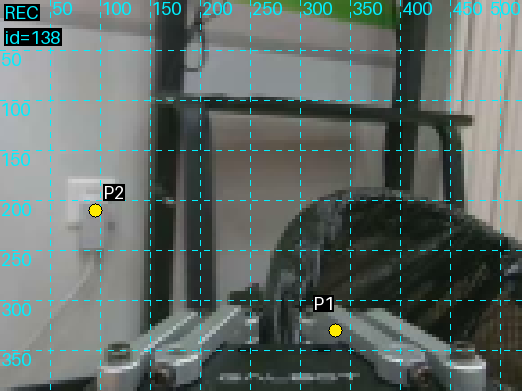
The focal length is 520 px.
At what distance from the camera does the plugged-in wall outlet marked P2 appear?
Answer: Around 88.4 centimeters.
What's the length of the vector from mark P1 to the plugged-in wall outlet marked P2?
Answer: Around 78.2 centimeters.
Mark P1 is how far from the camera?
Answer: Around 16.6 centimeters.
